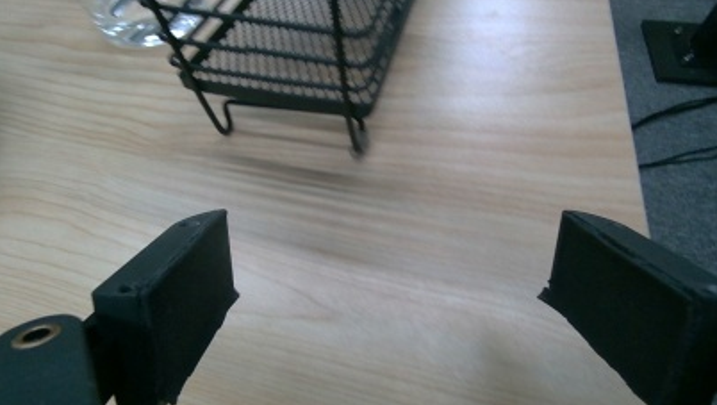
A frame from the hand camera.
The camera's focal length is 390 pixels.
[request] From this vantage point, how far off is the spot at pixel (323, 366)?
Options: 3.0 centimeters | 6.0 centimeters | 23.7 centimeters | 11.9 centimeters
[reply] 11.9 centimeters
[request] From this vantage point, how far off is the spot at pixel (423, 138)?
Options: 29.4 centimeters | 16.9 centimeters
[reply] 16.9 centimeters
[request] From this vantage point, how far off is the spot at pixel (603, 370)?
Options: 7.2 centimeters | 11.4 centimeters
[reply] 11.4 centimeters
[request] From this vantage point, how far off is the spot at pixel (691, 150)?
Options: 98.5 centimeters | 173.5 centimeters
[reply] 98.5 centimeters
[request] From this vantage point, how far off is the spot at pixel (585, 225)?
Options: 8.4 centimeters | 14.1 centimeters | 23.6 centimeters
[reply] 8.4 centimeters
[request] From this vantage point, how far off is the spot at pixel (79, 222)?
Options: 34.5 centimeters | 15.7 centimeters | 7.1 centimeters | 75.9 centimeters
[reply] 15.7 centimeters
